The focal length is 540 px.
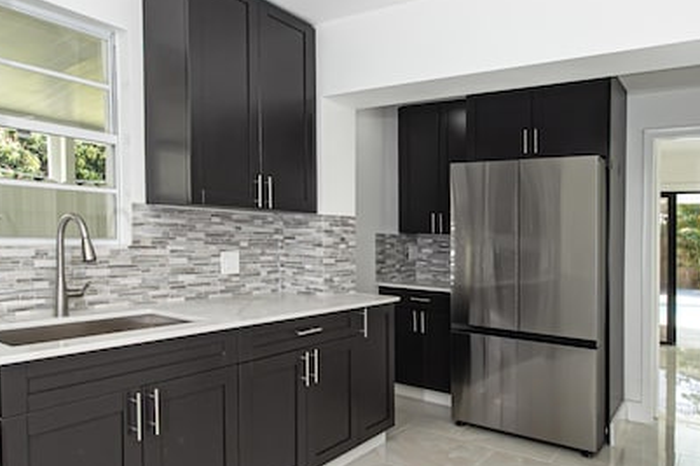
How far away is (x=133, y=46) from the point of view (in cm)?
283

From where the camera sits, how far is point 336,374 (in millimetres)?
2954

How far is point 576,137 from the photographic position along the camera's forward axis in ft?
10.8

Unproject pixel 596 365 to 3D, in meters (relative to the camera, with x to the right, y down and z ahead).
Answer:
(1.47, 0.79, 3.18)

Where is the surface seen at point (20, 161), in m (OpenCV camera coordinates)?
(-1.47, -0.32, 2.48)

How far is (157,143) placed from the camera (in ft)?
9.17

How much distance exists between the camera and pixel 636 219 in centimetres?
388

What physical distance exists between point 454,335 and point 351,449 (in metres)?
1.08

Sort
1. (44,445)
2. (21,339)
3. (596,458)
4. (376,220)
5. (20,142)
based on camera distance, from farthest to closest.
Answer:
1. (376,220)
2. (596,458)
3. (20,142)
4. (21,339)
5. (44,445)

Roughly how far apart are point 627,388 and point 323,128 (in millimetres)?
2884

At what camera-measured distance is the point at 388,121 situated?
4.77 meters

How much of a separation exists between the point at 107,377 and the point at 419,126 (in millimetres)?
3289

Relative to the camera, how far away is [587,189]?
3.20 metres

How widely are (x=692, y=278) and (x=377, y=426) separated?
578 centimetres

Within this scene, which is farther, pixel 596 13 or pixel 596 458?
pixel 596 458

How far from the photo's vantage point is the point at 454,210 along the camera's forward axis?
369cm

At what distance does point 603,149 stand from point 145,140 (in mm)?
2598

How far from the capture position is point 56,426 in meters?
1.78

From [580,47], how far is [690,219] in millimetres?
5459

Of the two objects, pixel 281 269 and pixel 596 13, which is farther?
pixel 281 269

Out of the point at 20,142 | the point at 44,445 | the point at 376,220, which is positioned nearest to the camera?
the point at 44,445

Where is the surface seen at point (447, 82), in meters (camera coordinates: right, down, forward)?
(0.56, -0.85, 3.09)

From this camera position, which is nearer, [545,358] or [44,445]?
[44,445]
